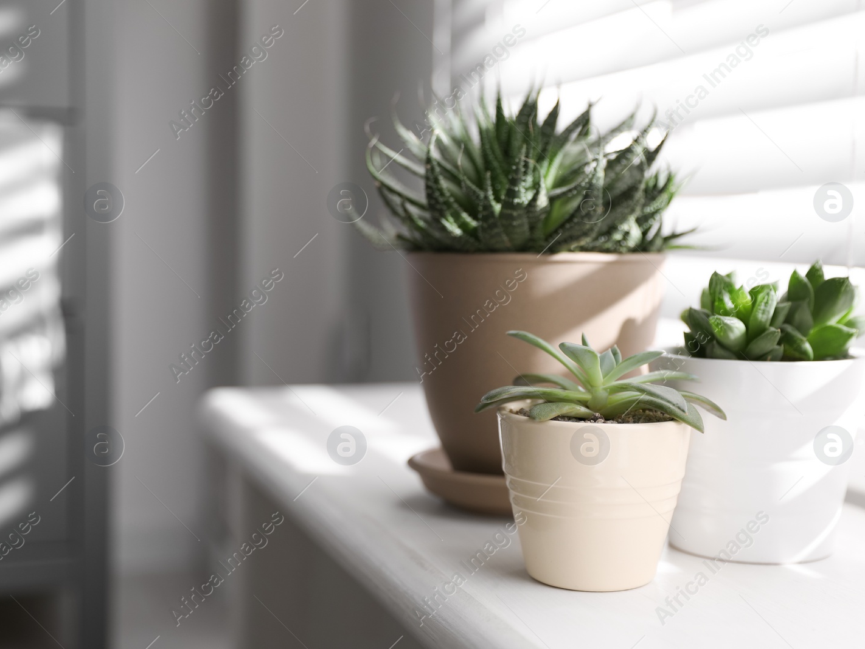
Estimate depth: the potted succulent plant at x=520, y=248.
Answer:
63 cm
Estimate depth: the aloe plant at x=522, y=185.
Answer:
61 cm
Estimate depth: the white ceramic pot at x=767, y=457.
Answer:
58 cm
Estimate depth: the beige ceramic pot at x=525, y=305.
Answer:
62 cm
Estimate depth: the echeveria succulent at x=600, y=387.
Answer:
56 cm
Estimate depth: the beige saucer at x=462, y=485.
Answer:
64 cm
